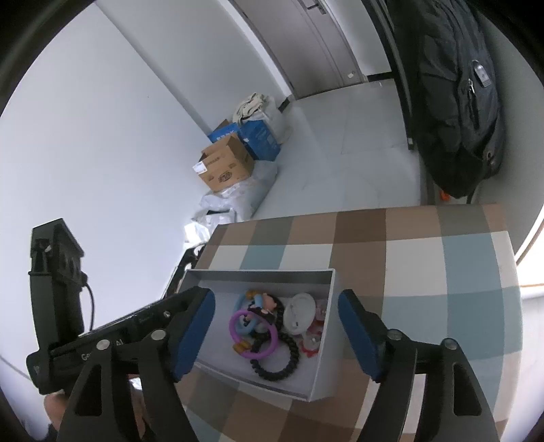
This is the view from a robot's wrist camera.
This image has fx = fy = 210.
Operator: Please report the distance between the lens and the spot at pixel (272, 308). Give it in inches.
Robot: 8.2
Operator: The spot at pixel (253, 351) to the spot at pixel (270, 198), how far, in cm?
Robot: 96.0
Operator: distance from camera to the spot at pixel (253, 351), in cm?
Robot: 18.5
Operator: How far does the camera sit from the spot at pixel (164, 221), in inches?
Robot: 38.3
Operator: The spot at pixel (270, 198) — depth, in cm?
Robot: 109.3
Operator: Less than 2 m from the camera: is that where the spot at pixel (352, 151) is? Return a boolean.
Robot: true
